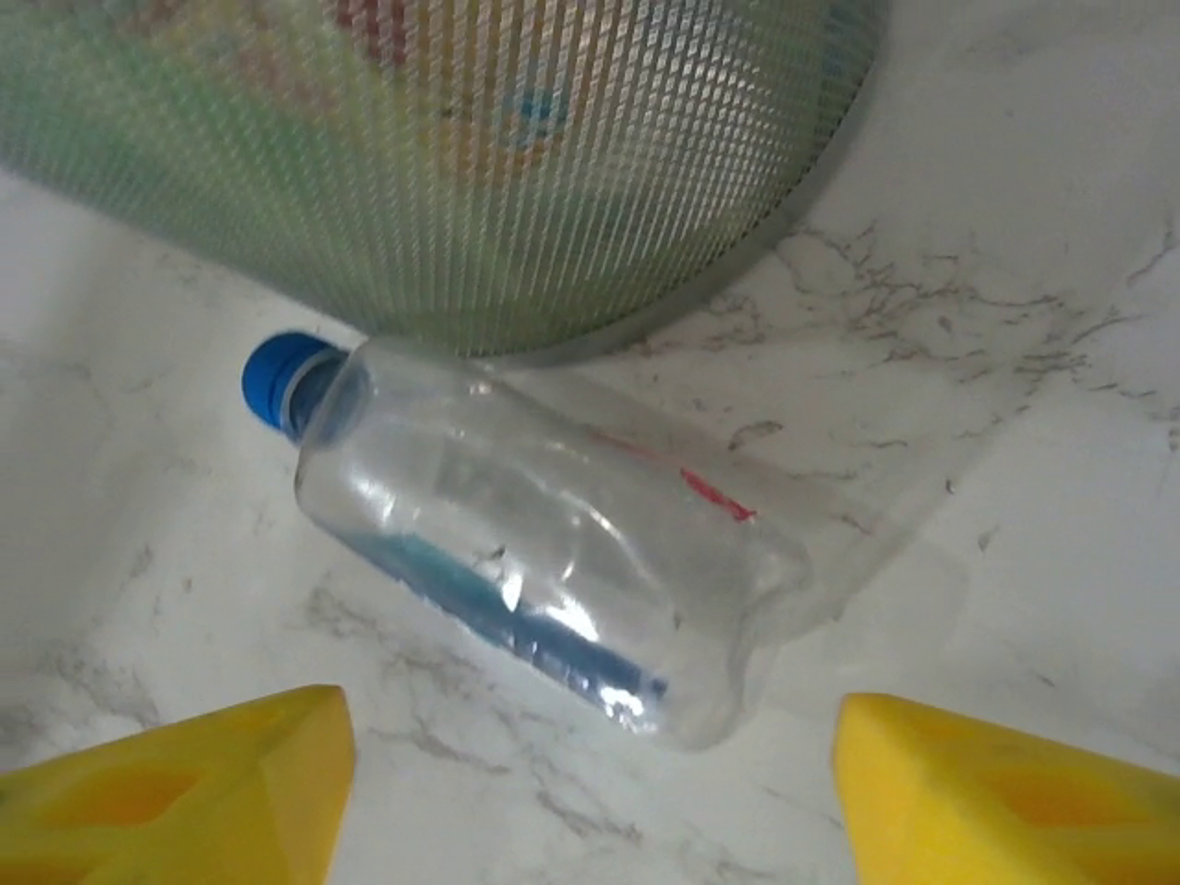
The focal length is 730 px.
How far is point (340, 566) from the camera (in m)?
0.231
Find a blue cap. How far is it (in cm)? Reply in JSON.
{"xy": [277, 360], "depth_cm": 20.6}
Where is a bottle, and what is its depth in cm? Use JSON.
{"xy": [592, 557], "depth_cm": 15.4}
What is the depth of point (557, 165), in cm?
13.1
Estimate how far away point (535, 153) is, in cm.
12.6
